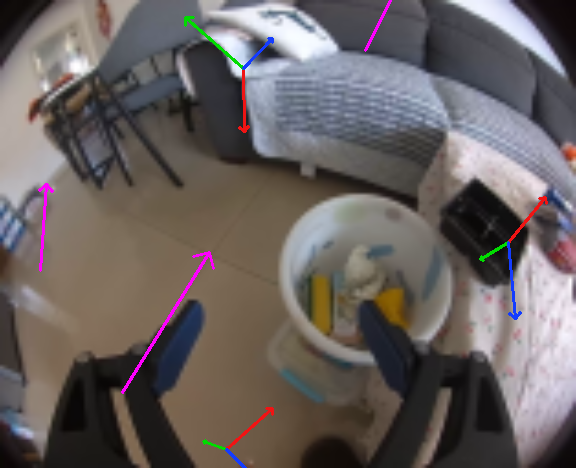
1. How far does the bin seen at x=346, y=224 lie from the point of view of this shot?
281 millimetres.
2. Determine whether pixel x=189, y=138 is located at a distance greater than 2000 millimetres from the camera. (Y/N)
N.
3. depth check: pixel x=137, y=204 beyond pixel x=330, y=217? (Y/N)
Y.
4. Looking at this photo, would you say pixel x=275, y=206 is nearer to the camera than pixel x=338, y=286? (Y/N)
N.
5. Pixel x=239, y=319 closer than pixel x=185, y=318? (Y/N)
N.
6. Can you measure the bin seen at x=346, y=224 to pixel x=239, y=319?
353 millimetres.
